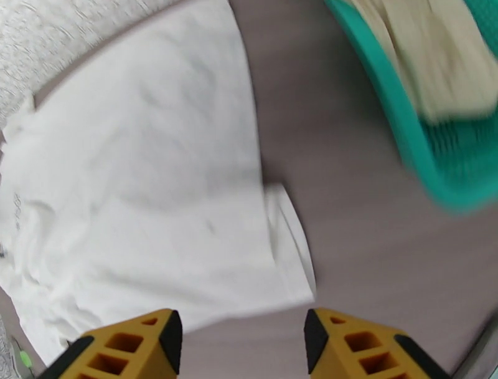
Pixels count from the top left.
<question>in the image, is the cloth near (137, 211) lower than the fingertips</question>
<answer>No.</answer>
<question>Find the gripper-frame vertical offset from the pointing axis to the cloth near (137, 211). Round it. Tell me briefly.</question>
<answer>Go 6 centimeters down.</answer>
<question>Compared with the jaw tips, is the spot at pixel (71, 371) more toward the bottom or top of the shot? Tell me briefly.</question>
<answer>The spot at pixel (71, 371) is nearer the bottom of the shot than the jaw tips.</answer>
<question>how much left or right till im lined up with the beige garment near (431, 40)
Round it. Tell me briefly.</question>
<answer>Looks like 17 centimeters right.</answer>
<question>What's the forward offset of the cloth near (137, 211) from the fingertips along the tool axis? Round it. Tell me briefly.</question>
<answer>Approx. 18 centimeters.</answer>
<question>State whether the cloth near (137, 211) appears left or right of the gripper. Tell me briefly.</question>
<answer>Left!</answer>
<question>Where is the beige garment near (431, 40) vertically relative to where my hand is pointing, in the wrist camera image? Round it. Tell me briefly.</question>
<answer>Move 14 centimeters up.</answer>
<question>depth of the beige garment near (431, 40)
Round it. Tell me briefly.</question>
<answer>It's roughly 16 centimeters from the lens.</answer>
